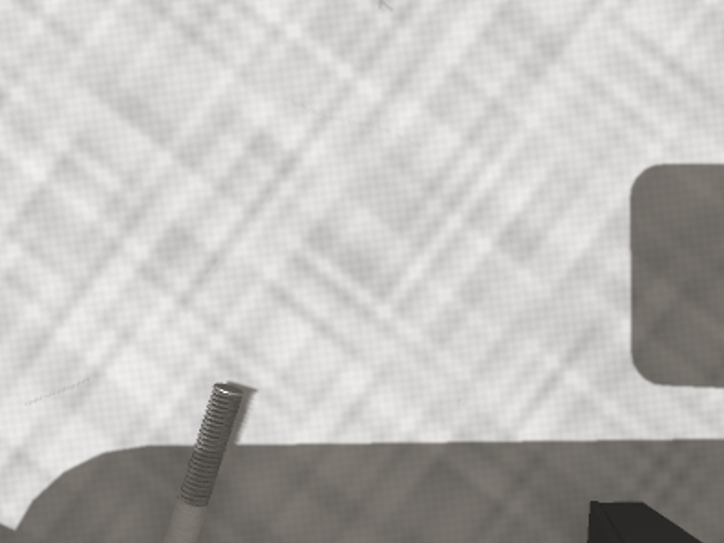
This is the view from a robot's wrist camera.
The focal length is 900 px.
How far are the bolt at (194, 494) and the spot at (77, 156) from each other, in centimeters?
~4 centimeters
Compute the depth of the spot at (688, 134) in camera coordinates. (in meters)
About 0.11 meters from the camera.
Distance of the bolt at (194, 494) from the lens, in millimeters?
The camera is 112 millimeters from the bolt at (194, 494).
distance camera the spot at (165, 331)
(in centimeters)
About 12 centimeters.
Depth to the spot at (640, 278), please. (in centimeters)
Depth: 12 centimeters.
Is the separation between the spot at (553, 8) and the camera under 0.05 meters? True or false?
False.
